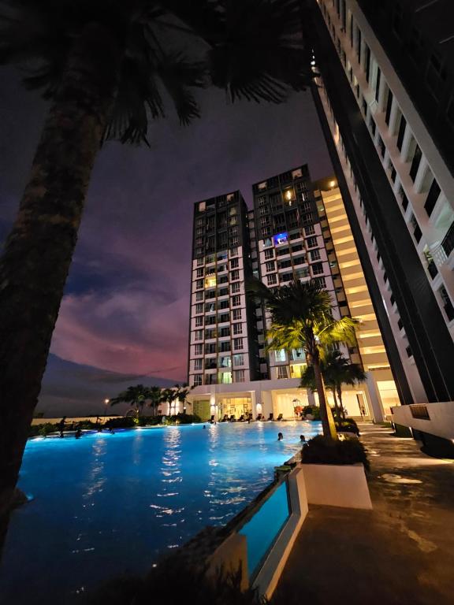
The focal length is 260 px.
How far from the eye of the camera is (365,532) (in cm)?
463

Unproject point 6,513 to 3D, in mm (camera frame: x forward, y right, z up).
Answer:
(1081, -899, -860)

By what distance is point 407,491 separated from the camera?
684cm

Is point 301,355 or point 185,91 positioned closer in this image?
point 185,91

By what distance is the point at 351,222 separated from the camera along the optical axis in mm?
28188

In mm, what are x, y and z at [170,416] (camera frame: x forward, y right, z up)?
(46281, -9846, -19899)

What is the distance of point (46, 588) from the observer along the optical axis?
5484mm

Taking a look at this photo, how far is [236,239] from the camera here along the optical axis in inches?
2448

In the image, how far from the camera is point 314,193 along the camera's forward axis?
56.7 meters

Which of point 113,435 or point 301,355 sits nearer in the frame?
point 113,435

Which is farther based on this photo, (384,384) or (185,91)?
(384,384)

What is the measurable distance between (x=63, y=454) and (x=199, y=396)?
99.7ft

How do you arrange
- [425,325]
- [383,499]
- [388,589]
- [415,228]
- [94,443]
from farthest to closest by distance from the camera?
1. [94,443]
2. [415,228]
3. [425,325]
4. [383,499]
5. [388,589]

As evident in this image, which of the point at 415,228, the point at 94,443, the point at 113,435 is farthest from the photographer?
the point at 113,435

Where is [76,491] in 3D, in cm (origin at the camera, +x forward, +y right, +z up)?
(1150, -655, -820)

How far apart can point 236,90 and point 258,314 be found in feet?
177

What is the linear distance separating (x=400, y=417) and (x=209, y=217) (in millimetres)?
59095

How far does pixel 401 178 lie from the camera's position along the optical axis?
50.1ft

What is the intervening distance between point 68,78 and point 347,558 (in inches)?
256

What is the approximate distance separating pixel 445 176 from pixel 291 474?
38.8ft

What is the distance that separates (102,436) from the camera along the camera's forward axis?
3244cm

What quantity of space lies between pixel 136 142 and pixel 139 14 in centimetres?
145

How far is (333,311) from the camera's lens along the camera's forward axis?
143ft
